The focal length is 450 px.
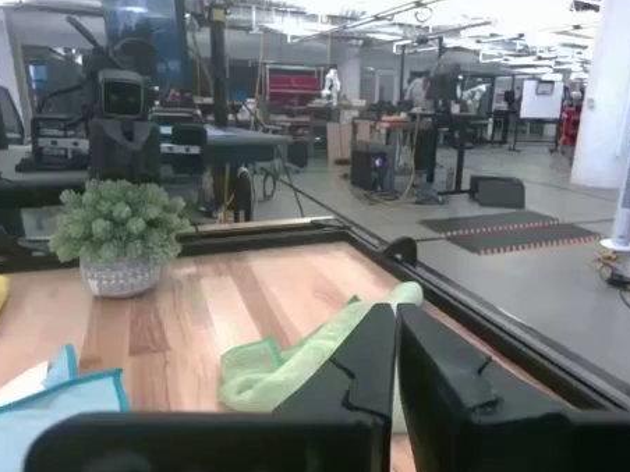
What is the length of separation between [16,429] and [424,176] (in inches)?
198.92

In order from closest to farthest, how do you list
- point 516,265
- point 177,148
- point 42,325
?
point 42,325 < point 177,148 < point 516,265

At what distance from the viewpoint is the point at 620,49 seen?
4098 mm

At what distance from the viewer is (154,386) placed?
0.406 metres

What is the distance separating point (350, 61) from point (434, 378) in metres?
5.508

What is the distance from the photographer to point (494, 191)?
4.678m

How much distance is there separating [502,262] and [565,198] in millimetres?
2116

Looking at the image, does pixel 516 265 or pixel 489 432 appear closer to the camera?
pixel 489 432

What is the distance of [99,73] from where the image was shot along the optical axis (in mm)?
538

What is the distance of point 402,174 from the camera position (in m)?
5.193

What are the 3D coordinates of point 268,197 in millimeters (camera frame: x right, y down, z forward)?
(-439, -374, 4420)

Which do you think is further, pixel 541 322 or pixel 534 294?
pixel 534 294

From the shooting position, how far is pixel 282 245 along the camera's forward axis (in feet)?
2.608

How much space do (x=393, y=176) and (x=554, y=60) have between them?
2.359 m

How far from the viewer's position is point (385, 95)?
5.270 m

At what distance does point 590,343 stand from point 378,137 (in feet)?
11.490

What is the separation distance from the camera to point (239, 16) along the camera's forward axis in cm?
473.9

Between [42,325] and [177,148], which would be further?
[177,148]

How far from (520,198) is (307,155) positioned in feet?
8.015

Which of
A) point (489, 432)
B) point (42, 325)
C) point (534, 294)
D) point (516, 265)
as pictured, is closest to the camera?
point (489, 432)

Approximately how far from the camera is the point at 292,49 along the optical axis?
5012 mm

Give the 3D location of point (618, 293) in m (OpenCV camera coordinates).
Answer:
(1.944, 0.366, 2.744)

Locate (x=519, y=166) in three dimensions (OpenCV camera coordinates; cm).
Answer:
(243.0, -83.0, 522.1)
